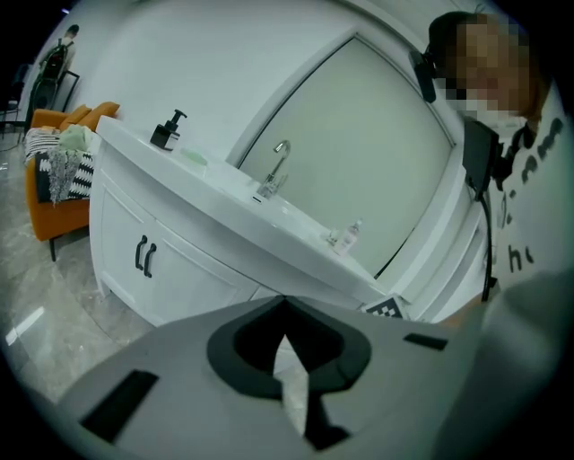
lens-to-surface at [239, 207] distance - 213 millimeters.
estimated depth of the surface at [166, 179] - 189 millimeters.
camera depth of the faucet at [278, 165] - 598 millimeters.
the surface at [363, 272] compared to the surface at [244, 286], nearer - The surface at [244, 286].
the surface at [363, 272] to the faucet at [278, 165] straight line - 586 millimeters.
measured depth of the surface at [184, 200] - 231 millimeters.
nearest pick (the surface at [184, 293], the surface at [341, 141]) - The surface at [184, 293].
